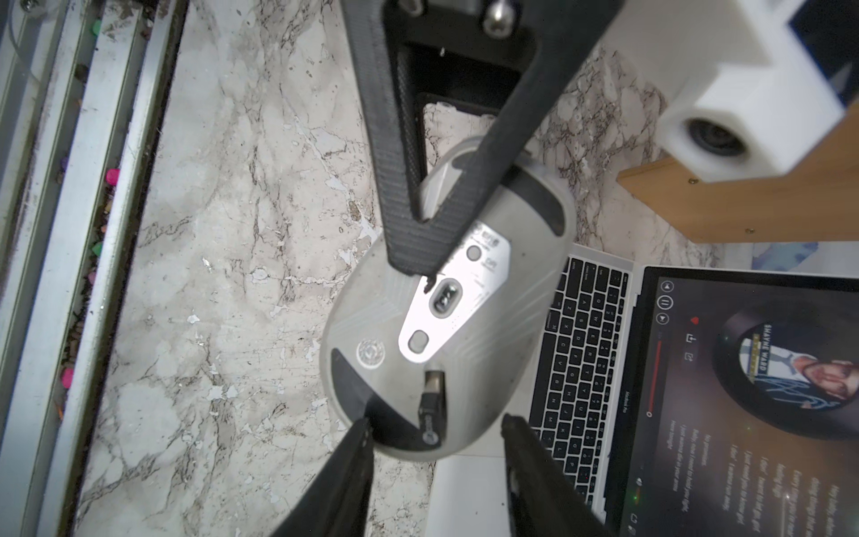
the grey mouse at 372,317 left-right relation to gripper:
left
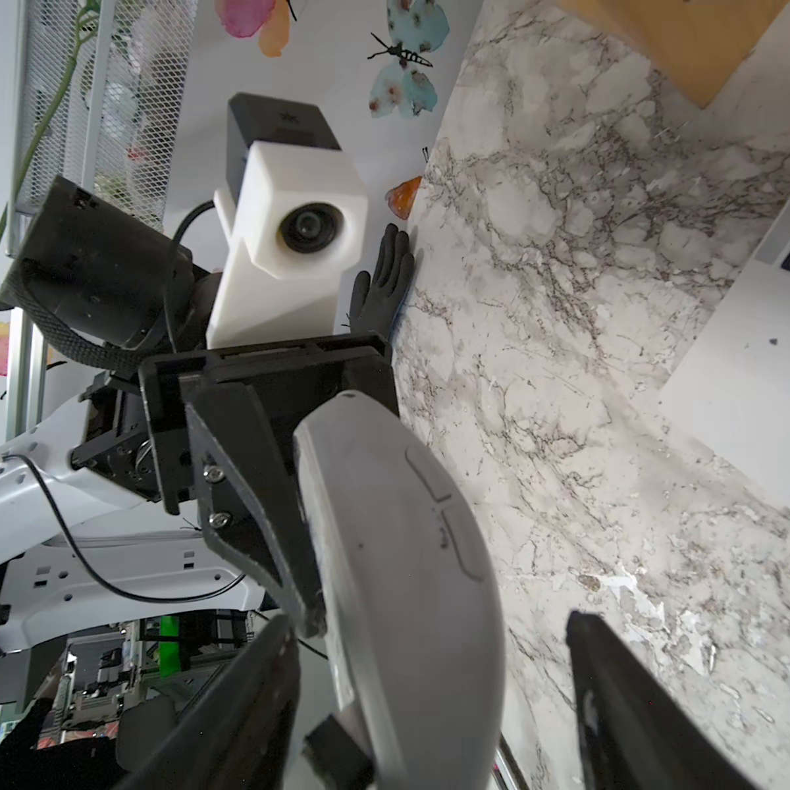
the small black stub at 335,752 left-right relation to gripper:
left
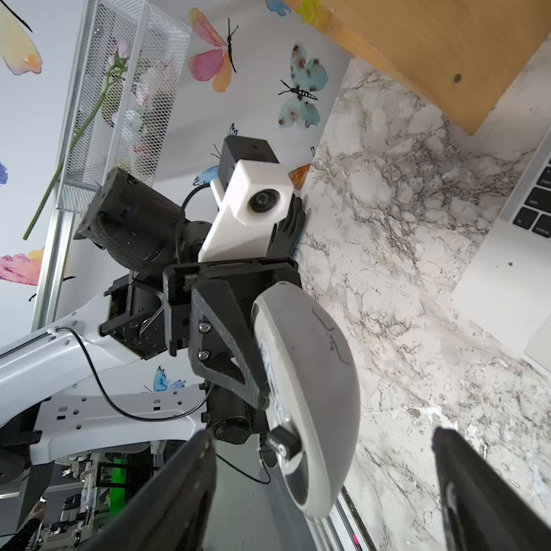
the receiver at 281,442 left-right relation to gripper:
left
